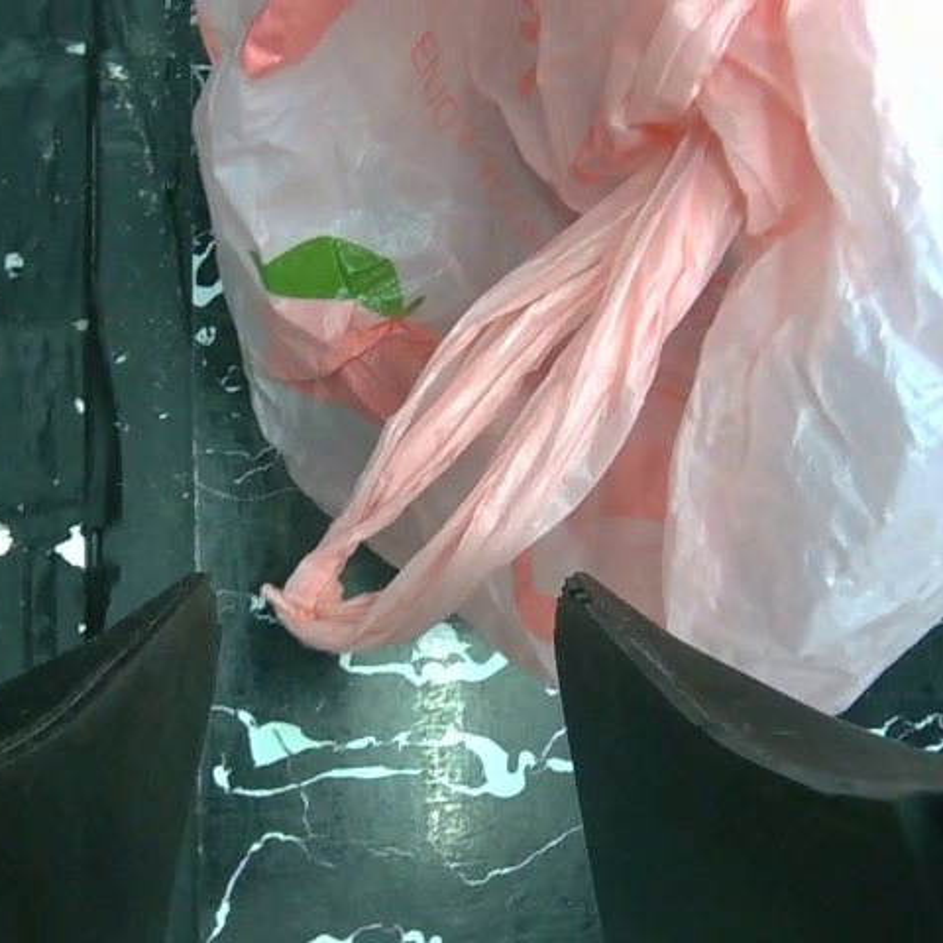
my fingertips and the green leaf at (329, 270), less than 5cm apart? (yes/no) no
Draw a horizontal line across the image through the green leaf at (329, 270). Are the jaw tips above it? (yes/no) no
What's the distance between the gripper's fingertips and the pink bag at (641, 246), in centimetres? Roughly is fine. around 7cm
